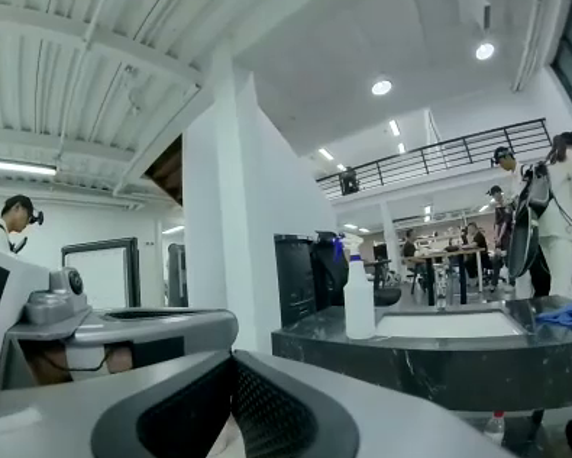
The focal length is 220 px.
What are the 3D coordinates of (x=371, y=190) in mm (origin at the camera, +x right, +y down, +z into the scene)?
(2247, -1015, 5768)

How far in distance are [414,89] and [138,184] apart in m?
6.91

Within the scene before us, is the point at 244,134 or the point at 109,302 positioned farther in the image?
the point at 244,134

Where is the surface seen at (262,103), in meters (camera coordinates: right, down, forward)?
(-0.528, -3.477, 5.709)

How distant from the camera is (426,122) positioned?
19.532 feet

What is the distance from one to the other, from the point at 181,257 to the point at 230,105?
1.33 m

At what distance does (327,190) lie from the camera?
7.07 metres

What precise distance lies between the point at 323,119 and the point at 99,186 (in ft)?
20.37

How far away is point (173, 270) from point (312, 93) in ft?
19.03

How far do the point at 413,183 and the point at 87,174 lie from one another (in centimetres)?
665.4

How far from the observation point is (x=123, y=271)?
61.1 centimetres

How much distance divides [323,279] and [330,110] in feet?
19.53

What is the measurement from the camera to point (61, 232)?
247.2cm

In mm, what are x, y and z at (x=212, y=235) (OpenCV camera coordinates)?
(-651, 51, 1860)

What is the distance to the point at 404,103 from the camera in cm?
569.1

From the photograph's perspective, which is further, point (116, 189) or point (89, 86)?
point (116, 189)

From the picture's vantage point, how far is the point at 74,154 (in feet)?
6.02

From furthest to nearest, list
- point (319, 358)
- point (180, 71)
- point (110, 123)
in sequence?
point (110, 123), point (180, 71), point (319, 358)

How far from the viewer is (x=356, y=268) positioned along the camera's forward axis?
0.58m

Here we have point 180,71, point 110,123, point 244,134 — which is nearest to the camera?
point 244,134

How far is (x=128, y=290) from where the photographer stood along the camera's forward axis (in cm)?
60.0

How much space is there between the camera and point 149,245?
12.083 ft

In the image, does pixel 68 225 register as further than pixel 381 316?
Yes
